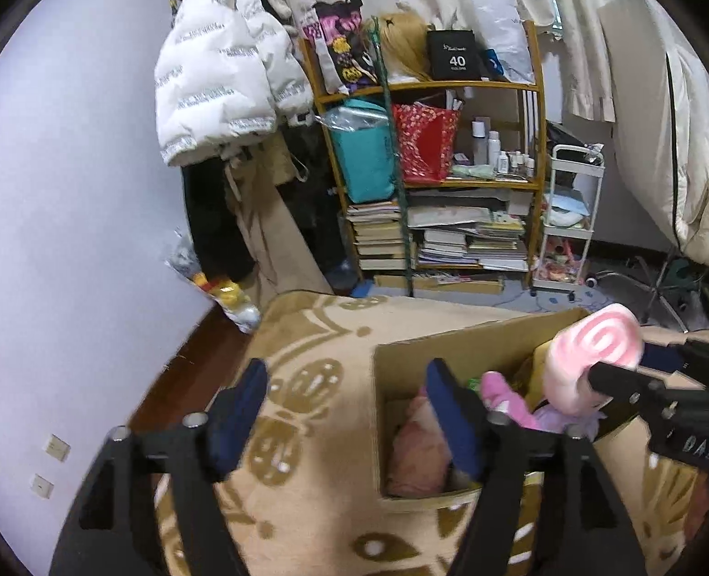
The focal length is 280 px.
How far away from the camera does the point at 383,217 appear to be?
3.014ft

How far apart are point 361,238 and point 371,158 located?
0.308 m

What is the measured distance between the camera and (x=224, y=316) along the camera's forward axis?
1192 mm

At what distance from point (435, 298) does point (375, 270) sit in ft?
0.852

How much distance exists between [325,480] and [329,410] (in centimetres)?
9.5

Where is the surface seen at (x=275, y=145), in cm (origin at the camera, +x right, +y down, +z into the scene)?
(-25.7, -47.0, 82.0)

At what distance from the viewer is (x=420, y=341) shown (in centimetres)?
25.2

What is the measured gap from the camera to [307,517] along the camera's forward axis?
0.221 metres

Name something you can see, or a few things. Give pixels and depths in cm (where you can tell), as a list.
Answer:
- cardboard box (447, 357)
- white puffer jacket (224, 79): 45.6 cm
- cluttered wooden shelf (442, 175): 80.8 cm
- pink plush (506, 398)
- wooden floor (183, 371): 98.6 cm
- white trolley (569, 221): 70.6 cm

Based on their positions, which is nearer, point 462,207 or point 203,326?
point 462,207

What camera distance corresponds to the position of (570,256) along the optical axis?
91.1 centimetres

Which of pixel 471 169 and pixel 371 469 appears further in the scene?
pixel 471 169

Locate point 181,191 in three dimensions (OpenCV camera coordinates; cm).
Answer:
(-67.6, -38.2, 90.1)

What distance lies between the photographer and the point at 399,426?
28.6 cm

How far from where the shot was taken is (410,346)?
0.836 ft

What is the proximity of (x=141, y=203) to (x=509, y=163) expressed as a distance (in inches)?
50.79

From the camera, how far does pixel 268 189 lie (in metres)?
0.861

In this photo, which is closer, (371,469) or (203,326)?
(371,469)
